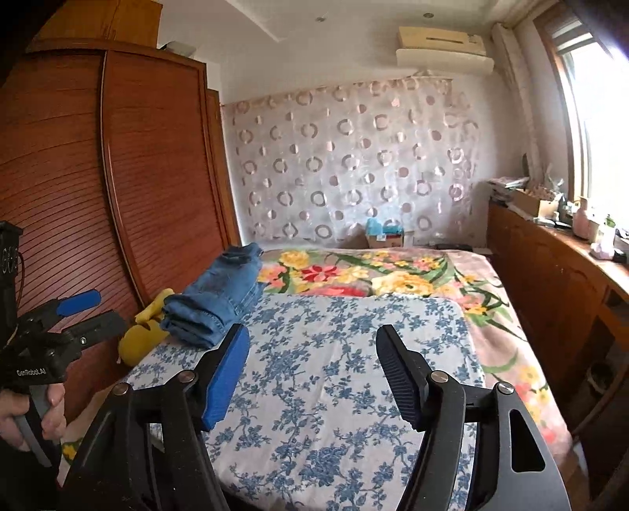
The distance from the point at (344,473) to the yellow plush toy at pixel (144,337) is 70.2 centimeters.
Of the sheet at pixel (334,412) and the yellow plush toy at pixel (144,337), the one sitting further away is the yellow plush toy.
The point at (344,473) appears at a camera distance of 21.6 centimeters.
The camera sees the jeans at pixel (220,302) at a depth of 48.4 centimeters.
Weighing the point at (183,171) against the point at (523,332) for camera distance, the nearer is the point at (523,332).
